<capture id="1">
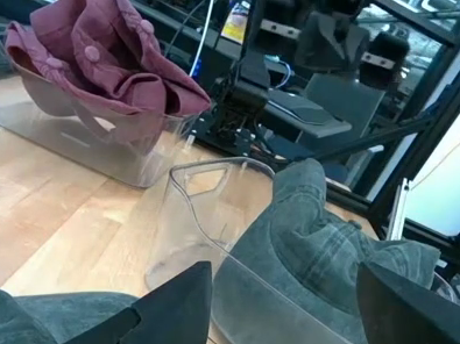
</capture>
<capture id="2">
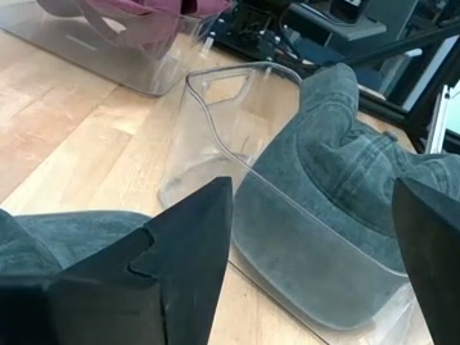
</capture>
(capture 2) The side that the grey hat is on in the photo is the right.
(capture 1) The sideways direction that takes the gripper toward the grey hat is right.
